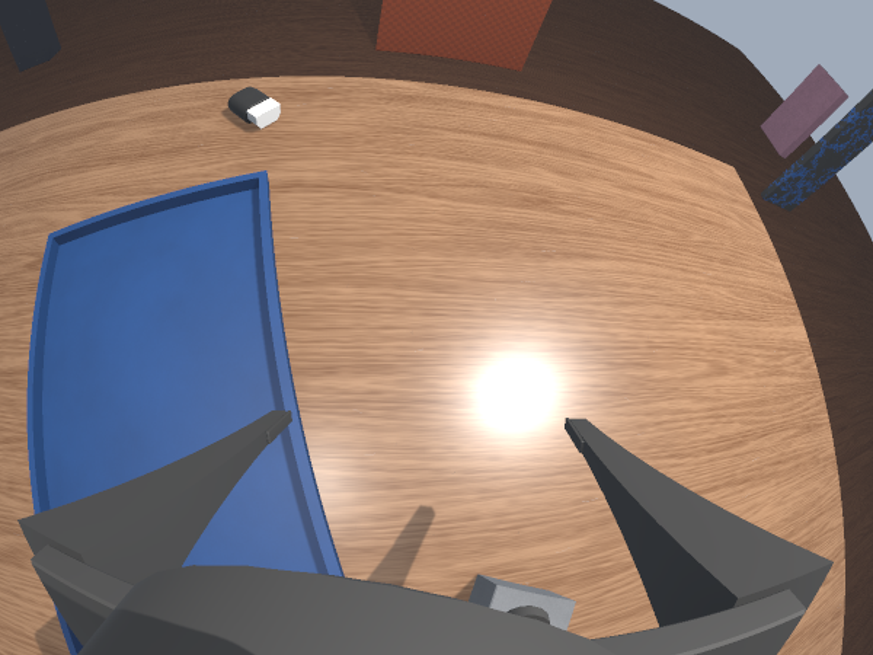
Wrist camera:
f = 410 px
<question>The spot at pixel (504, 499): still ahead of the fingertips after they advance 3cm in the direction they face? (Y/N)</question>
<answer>Y</answer>
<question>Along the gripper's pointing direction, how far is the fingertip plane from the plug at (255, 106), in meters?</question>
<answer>0.149m</answer>
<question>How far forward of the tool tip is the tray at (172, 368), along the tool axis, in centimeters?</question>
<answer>4.7cm</answer>
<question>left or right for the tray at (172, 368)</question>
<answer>left</answer>
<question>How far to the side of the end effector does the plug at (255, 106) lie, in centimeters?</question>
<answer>left: 14.2cm</answer>
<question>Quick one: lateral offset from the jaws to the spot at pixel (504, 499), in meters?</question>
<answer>right: 0.035m</answer>
